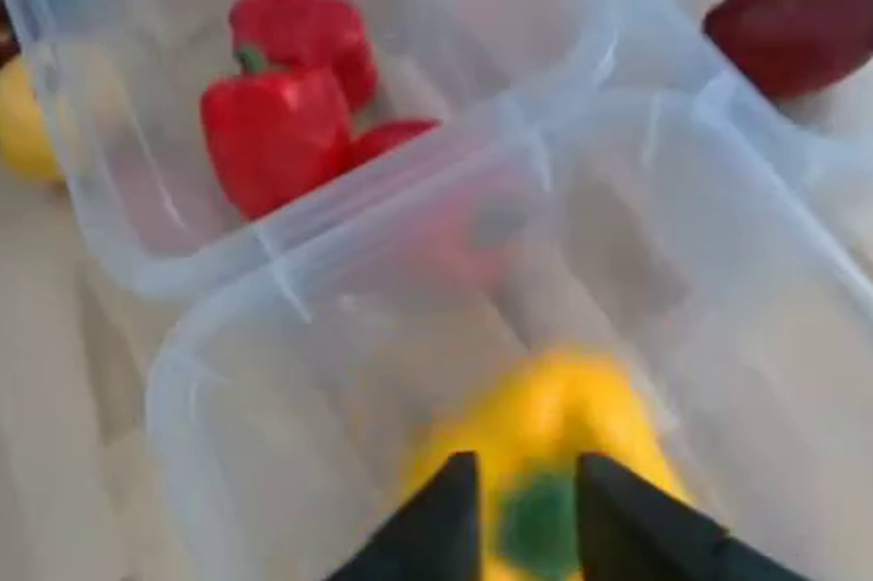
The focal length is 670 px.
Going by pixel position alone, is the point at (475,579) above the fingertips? no
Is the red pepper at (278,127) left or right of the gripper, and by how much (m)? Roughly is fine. left 0.10 meters
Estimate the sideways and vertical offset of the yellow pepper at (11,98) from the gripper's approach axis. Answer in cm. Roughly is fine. left 27 centimeters and up 7 centimeters
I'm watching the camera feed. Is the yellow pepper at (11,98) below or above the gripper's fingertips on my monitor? above
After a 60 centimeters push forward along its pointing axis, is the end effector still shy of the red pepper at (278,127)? no
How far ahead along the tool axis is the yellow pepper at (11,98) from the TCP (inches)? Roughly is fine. 12 inches
